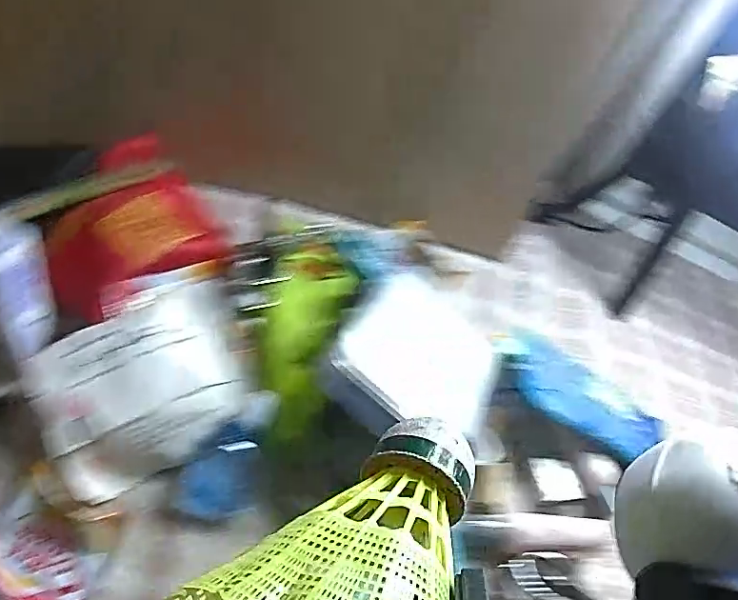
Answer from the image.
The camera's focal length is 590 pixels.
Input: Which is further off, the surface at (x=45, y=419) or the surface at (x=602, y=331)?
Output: the surface at (x=602, y=331)
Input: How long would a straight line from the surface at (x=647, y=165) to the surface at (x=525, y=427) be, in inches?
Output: 9.2 inches
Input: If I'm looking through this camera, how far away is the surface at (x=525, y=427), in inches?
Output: 11.6 inches
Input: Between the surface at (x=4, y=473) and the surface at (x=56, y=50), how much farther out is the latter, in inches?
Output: 3.7 inches
